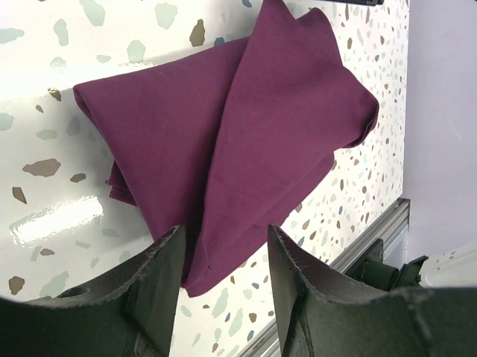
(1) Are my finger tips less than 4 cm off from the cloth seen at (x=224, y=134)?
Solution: No.
